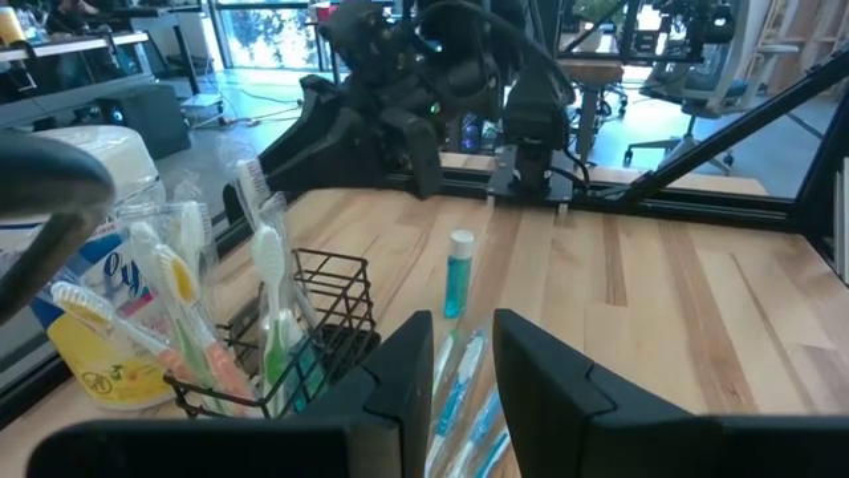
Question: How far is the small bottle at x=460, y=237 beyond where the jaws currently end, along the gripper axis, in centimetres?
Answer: Approximately 28.9 centimetres.

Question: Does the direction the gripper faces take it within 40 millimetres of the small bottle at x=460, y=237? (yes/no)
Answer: no

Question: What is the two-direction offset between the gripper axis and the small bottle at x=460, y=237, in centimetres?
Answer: 2.1 centimetres to the right / 7.8 centimetres down.

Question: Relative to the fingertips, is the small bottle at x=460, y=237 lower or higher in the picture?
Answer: Higher.

